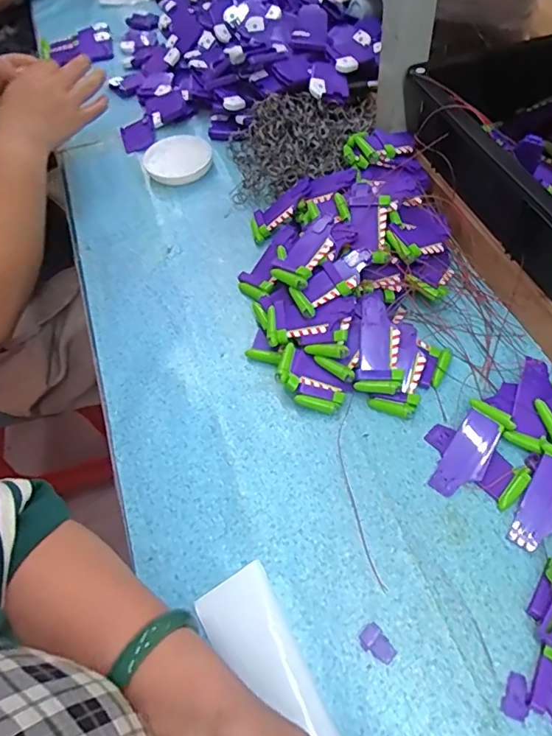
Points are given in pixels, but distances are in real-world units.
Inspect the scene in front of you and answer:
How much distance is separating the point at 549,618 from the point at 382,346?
24.8 cm

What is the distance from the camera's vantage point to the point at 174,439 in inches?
19.19

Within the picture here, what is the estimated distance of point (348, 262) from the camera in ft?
1.630

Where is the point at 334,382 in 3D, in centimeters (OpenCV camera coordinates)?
(5.7, 1.3, 48.2)

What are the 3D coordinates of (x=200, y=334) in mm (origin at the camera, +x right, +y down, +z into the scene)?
(-79, -37, 549)

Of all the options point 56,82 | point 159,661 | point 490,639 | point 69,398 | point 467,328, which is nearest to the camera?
point 159,661

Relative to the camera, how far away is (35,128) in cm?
59.2

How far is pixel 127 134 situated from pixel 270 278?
39.0cm

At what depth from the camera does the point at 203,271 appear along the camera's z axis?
0.594m

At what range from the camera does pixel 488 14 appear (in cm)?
58.1

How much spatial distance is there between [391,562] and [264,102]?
552mm

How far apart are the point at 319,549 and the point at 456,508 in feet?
0.393

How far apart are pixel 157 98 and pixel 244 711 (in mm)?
782

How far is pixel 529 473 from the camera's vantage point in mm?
420

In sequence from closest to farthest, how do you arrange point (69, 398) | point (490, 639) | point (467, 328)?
point (490, 639) < point (467, 328) < point (69, 398)

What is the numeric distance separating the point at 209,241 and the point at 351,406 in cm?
28.5

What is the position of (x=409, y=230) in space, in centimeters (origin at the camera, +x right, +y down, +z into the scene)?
(14.7, -15.1, 52.9)

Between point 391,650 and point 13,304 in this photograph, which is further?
point 13,304

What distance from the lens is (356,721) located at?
1.195 ft

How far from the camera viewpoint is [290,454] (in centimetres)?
46.6

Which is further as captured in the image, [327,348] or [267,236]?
[267,236]

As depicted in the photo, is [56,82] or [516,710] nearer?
[516,710]

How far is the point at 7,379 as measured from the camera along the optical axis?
2.436 feet
